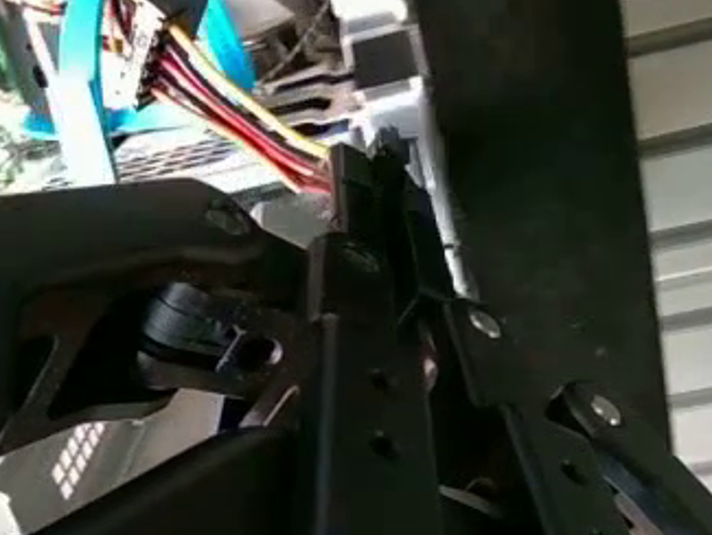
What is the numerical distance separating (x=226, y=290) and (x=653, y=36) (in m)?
0.26

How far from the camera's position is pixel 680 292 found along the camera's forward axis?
0.37m

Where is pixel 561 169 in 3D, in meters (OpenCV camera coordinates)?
(0.038, -0.018, 0.164)

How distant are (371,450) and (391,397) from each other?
1.0cm

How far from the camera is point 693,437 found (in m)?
0.40

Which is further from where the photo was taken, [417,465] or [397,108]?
[397,108]

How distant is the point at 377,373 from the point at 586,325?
0.09 m

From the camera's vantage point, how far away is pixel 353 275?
11.4cm

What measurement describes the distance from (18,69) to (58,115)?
0.19m

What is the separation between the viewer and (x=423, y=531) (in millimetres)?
77

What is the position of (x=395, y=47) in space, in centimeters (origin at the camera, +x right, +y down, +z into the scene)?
(0.7, -4.1, 16.1)

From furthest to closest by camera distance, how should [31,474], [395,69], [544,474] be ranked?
[31,474]
[395,69]
[544,474]

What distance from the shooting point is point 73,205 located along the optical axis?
99 millimetres

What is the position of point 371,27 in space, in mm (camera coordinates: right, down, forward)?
(3, -44, 160)

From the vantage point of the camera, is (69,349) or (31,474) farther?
(31,474)

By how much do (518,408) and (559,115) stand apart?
0.238 ft

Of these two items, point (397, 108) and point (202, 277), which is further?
point (397, 108)

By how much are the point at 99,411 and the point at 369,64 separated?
8.6 centimetres

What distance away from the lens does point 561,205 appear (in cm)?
16.7

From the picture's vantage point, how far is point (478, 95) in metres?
0.16

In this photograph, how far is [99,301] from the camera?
98 mm

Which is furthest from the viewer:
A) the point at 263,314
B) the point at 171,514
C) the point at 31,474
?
the point at 31,474

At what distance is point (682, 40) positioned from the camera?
32.5cm
